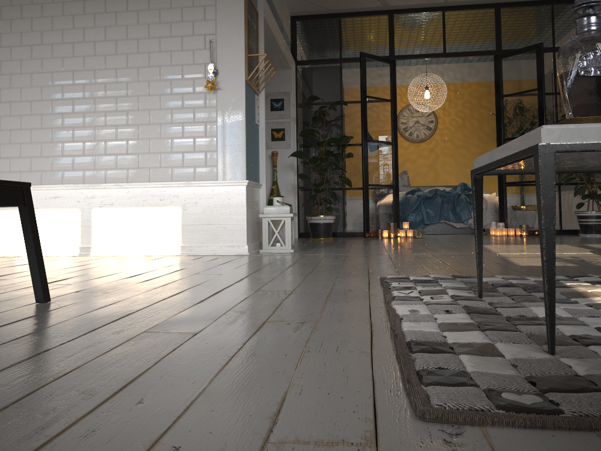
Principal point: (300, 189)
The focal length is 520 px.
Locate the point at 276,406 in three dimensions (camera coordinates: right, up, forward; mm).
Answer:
(-41, -369, 887)

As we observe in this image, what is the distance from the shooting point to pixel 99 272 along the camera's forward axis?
2.99 metres

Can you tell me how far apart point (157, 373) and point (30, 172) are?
3.90 m

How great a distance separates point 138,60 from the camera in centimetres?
431

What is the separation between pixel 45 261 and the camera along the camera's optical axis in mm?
3870

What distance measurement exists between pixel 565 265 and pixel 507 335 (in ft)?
6.72

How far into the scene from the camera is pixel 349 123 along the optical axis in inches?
271

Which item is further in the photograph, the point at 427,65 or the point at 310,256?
the point at 427,65

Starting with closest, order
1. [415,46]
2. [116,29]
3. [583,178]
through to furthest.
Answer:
[116,29] → [583,178] → [415,46]

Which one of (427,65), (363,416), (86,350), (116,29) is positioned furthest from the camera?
(427,65)

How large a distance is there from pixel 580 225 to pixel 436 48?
111 inches

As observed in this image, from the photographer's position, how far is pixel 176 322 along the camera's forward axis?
5.16 ft

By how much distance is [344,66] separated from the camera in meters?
6.93

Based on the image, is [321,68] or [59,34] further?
[321,68]

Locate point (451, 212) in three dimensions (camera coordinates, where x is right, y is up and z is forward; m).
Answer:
(2.04, -0.31, 7.05)

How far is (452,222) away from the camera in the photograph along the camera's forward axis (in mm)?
7045

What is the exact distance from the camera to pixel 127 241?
4.28 metres

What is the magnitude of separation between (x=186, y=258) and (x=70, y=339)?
257 cm

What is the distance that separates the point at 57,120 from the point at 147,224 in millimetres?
1177

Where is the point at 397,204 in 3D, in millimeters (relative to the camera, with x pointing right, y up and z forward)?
(1251, -182, 6730)

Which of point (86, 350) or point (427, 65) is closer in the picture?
point (86, 350)

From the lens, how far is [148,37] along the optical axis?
170 inches

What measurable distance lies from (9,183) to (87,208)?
8.60 feet
